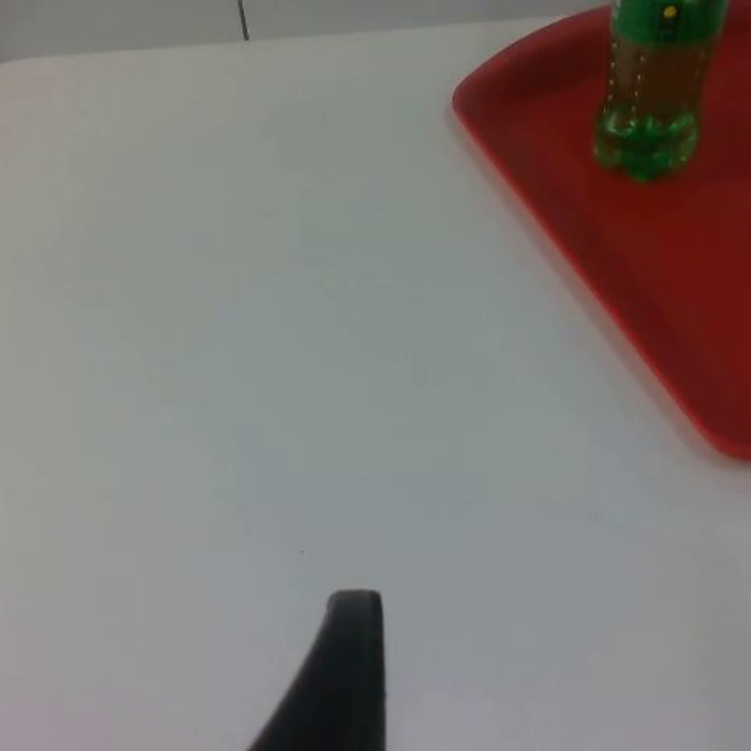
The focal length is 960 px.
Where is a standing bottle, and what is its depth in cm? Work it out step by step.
Pixel: (650, 86)
Opposite edges: (609, 79), (701, 93)
Size in pixels = √((701 − 609)² + (93 − 79)²) = 93 px
True size ≈ 5.3 cm
Distance = focal length × true size ÷ size in pixels = 960 × 5.3 ÷ 93 = 54.7 cm
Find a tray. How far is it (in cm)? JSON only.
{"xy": [712, 299], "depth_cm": 52.9}
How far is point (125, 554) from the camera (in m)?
0.456
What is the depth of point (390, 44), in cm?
72.4
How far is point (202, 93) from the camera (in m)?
0.703
